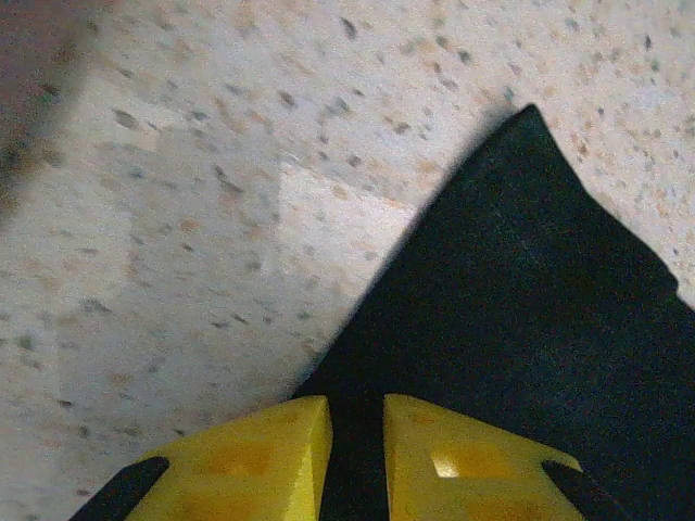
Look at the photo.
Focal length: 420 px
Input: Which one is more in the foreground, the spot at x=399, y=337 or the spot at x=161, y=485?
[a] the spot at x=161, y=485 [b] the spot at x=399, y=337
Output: a
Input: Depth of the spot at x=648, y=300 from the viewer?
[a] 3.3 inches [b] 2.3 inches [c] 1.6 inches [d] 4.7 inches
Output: d
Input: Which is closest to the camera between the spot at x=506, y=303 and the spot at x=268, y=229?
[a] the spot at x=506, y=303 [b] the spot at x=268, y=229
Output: b
